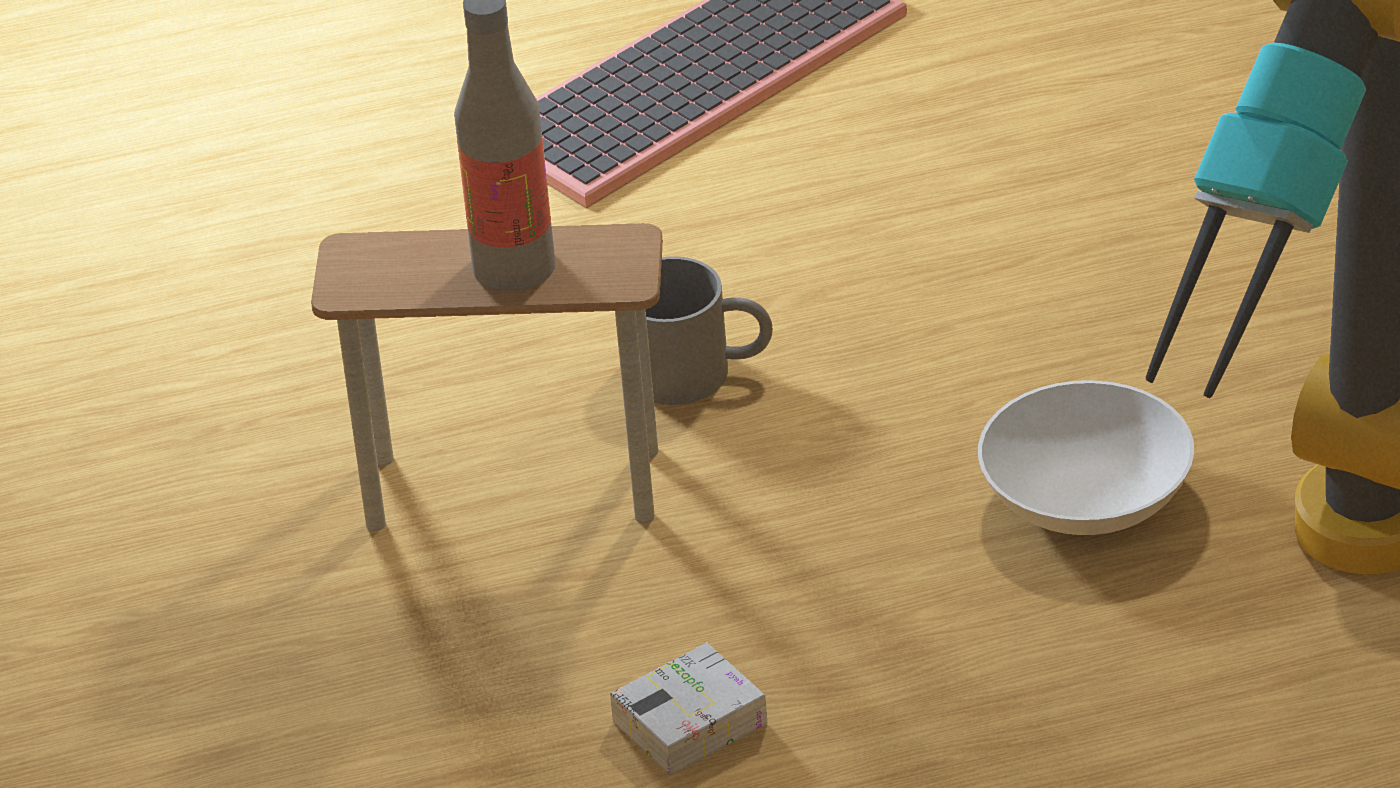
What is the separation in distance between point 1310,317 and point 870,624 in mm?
474

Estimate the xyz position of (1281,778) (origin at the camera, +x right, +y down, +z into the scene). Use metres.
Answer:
(0.399, 0.264, 3.437)

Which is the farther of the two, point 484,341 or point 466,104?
point 484,341

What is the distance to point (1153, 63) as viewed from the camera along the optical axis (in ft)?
13.415

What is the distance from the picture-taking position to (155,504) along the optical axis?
3740 millimetres

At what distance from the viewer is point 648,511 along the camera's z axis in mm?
3681

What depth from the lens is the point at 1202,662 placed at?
139.07 inches

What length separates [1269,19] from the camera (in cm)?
412.6

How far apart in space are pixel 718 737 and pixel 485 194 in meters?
0.415

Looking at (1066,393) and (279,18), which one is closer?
(1066,393)

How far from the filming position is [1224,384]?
376.7 centimetres

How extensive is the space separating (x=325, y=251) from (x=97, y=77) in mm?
616

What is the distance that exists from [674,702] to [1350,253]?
0.563m

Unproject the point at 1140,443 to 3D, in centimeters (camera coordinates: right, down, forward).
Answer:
(32.5, 3.7, 369.6)

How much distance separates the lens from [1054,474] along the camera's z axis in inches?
145.41

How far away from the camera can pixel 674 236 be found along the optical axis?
3.952 meters
